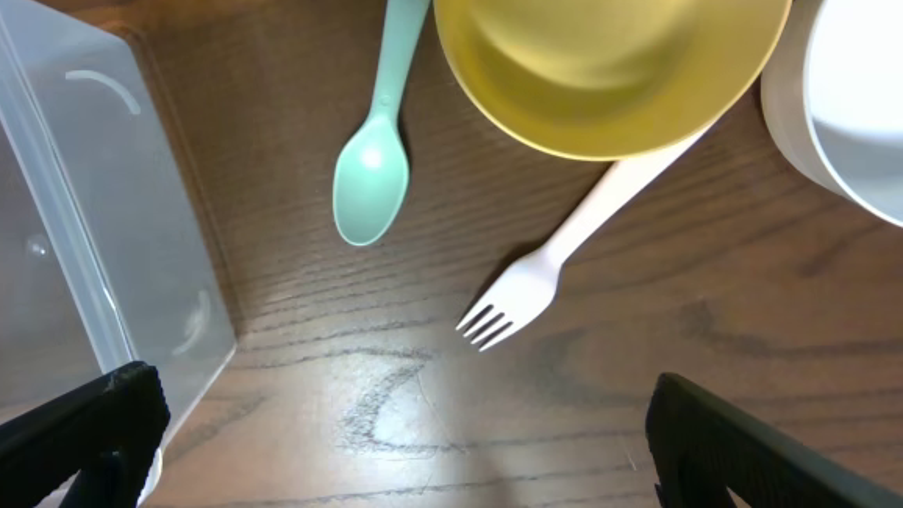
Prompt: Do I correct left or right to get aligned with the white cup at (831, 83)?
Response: Right

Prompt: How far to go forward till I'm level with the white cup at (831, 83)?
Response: About 14.5 centimeters

